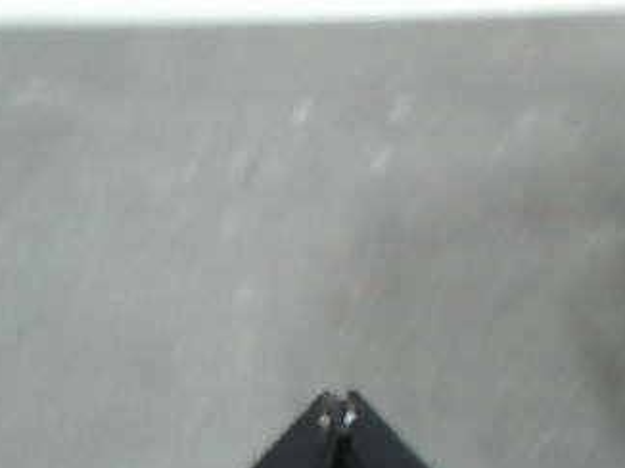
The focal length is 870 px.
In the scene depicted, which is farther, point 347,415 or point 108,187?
point 108,187

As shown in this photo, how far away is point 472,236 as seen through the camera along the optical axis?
43.6 centimetres

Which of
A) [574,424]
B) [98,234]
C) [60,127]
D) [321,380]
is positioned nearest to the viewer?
[574,424]

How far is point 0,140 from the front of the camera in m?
0.55

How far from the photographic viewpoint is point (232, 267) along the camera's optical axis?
41.7 centimetres

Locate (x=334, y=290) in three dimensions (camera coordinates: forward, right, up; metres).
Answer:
(0.399, 0.010, -0.026)

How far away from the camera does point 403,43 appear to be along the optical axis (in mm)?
681

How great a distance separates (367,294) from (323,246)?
47mm

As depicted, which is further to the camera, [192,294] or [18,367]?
[192,294]

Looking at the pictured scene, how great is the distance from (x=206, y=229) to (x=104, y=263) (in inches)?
2.15

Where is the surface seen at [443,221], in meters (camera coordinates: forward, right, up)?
(0.450, 0.068, 0.006)

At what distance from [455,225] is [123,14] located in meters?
0.42

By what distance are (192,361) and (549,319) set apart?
154 mm

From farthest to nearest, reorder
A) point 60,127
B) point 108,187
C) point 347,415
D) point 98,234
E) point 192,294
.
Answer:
point 60,127
point 108,187
point 98,234
point 192,294
point 347,415

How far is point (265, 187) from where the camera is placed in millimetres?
486

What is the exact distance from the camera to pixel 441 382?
1.126 ft

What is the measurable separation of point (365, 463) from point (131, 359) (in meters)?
0.27

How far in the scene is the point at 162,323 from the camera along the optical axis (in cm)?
38.0

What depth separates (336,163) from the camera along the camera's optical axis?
0.51 meters

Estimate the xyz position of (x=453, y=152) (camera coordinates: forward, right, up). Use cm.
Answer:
(51.9, 8.4, 4.9)

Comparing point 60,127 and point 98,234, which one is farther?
point 60,127

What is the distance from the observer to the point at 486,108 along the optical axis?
1.882 ft

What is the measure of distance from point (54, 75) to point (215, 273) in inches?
11.80
